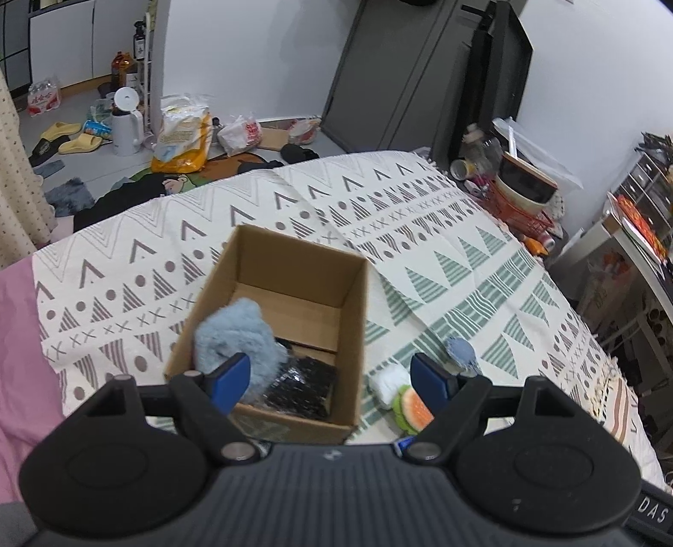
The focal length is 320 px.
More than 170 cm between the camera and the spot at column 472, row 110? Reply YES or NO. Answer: NO
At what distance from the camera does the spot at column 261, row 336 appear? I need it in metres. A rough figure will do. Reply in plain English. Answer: From the lens, the spot at column 261, row 336 is about 0.27 m away.
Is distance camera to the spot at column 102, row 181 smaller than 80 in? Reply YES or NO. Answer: YES
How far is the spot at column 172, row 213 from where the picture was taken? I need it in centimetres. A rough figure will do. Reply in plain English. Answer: In this image, the depth of the spot at column 172, row 213 is roughly 43 cm.
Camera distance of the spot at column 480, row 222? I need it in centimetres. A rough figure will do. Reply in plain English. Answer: The distance between the lens and the spot at column 480, row 222 is 65 cm.
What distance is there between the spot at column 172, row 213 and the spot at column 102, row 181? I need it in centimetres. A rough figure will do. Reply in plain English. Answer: The direct distance between the spot at column 172, row 213 and the spot at column 102, row 181 works out to 95 cm.
